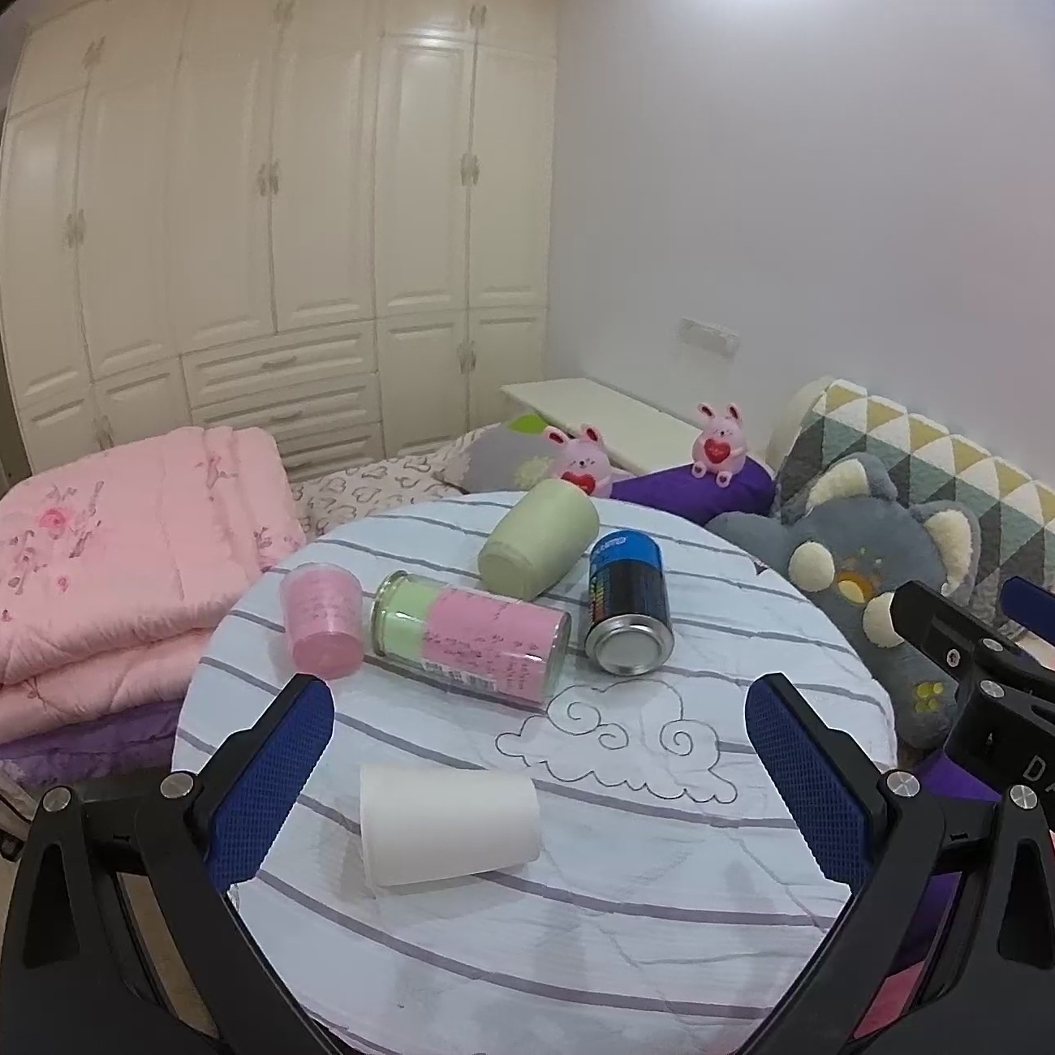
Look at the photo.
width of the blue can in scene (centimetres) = 5.7
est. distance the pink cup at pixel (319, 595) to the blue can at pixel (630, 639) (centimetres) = 22.7
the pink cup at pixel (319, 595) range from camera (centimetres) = 34.3
